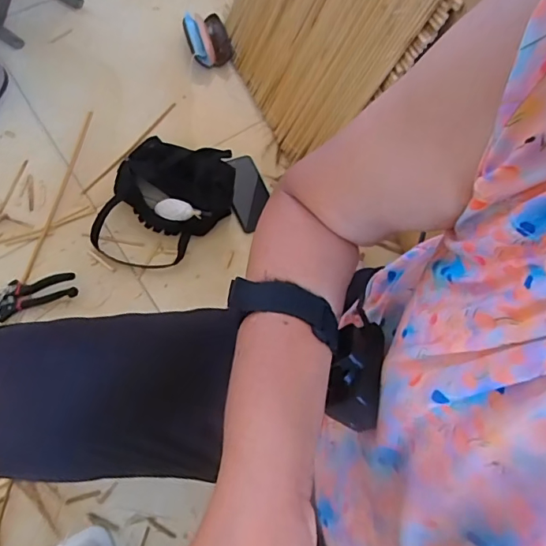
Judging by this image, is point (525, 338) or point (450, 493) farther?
point (450, 493)

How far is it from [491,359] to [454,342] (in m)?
0.025

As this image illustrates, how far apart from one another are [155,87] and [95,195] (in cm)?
32.0

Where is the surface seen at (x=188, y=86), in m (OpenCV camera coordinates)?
(-0.194, -0.429, 1.043)

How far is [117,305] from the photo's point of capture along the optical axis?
817 millimetres

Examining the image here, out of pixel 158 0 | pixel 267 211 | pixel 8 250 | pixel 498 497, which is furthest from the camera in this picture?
pixel 158 0

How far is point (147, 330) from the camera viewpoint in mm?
401

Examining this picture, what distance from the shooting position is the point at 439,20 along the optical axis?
62.8 centimetres

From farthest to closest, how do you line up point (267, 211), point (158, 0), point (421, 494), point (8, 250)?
point (158, 0)
point (8, 250)
point (267, 211)
point (421, 494)

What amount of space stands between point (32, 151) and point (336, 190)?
0.814 meters

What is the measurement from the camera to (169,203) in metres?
0.840

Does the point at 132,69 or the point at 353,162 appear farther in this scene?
the point at 132,69

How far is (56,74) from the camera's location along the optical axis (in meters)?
0.993

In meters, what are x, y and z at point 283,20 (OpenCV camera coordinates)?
(0.021, -0.502, 0.893)

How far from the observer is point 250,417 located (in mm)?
257

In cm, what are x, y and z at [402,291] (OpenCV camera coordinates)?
(10.4, 1.2, 40.7)

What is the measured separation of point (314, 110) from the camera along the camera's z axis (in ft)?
2.847

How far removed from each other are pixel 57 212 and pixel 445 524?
0.788 meters

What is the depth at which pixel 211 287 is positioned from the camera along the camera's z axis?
849mm

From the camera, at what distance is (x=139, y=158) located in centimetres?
87.5

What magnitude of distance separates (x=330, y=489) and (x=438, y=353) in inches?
7.73

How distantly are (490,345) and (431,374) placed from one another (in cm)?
4.4
